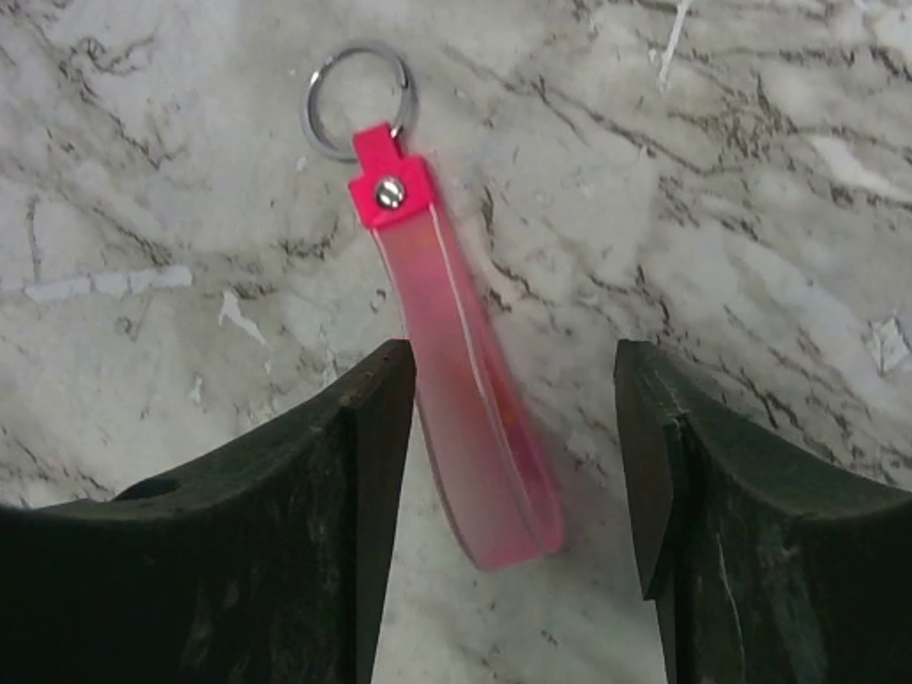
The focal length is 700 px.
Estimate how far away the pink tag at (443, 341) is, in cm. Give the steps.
Physical size ≈ 10.7 cm
Endpoints: (367, 132), (523, 560)
Apparent size = √((523 - 367)² + (560 - 132)²) = 456 px
Depth = focal length × physical size / apparent size = 700 × 10.7 / 456 = 16.4 cm
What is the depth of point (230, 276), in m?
0.184
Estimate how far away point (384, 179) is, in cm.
16.2
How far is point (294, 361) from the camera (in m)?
0.180
